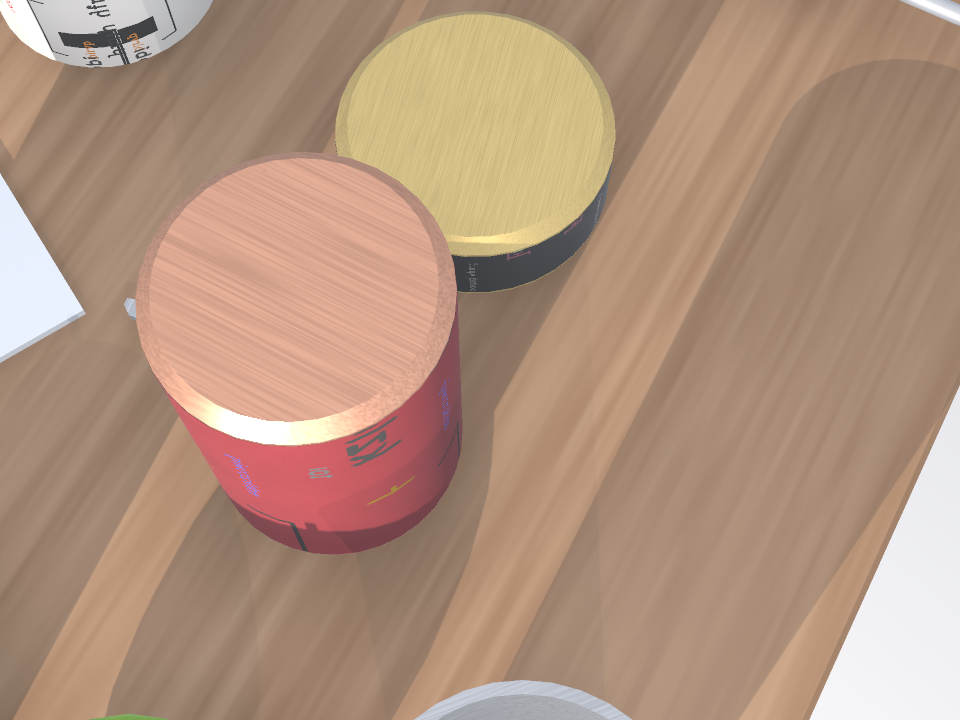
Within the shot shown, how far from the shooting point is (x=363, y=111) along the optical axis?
0.425m

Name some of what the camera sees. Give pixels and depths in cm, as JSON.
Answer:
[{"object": "can", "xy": [487, 139], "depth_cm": 42.1}]

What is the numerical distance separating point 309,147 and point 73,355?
0.101m

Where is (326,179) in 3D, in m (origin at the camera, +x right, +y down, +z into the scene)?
(-0.036, -0.042, 0.331)

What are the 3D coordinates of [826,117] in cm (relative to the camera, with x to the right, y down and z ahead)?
(11.4, -8.0, 46.4)

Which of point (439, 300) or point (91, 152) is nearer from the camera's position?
point (439, 300)

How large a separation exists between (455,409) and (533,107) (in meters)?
0.106

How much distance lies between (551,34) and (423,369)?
0.161 metres

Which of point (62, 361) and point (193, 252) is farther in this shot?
point (62, 361)

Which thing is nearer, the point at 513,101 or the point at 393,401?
the point at 393,401

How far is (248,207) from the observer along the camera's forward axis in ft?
1.078

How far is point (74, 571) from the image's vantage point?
409 mm

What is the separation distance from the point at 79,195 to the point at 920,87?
10.95 inches

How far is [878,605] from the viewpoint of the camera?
1.294 metres

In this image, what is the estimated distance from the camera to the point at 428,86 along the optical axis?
16.85 inches

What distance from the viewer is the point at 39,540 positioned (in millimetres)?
412

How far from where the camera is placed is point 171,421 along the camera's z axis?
0.426m

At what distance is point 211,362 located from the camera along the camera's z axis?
1.032 ft
